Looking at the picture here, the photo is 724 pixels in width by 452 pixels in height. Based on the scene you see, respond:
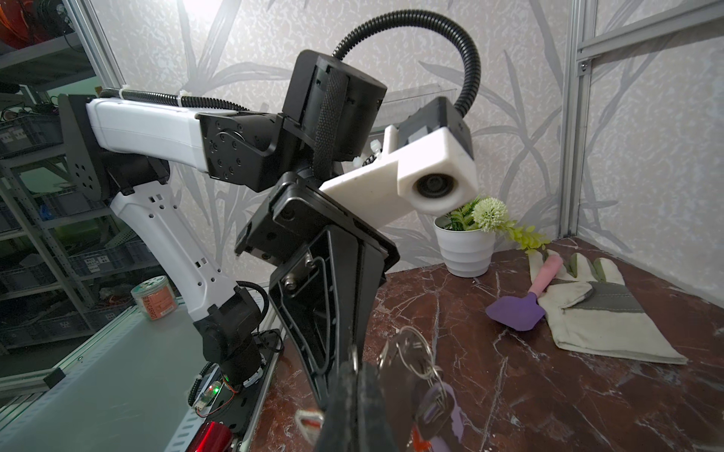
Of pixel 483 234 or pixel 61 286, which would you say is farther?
pixel 61 286

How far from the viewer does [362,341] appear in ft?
0.415

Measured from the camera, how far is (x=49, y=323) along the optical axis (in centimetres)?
218.7

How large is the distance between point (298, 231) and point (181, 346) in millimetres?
603

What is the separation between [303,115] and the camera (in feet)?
0.698

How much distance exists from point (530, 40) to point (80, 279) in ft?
10.177

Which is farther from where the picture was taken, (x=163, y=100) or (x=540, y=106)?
(x=540, y=106)

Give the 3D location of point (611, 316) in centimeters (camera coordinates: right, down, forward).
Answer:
(40.7, 13.0, 40.0)

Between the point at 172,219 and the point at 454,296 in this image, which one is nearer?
the point at 172,219

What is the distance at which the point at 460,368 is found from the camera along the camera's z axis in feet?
1.256

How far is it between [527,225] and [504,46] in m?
0.419

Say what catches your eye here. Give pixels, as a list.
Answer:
- keyring [396,392]

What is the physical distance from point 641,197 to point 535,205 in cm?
19.6

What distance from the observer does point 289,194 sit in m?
0.136

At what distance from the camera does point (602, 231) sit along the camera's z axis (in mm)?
598

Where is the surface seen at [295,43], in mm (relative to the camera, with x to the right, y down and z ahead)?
(-128, -386, 570)

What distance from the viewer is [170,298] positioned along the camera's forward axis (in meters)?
0.718

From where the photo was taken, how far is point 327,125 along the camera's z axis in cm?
19.3
